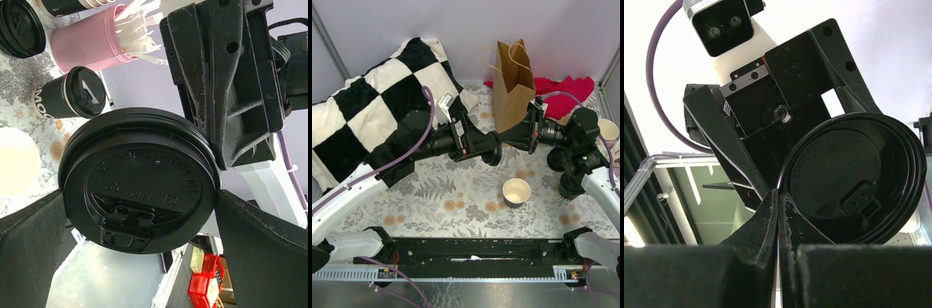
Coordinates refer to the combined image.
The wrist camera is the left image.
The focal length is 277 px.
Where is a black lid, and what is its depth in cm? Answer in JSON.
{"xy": [139, 180], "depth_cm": 13.5}
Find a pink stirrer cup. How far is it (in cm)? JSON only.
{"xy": [88, 42], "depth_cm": 52.6}
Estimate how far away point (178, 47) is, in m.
0.189
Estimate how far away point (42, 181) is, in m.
0.513
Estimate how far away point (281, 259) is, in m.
0.078
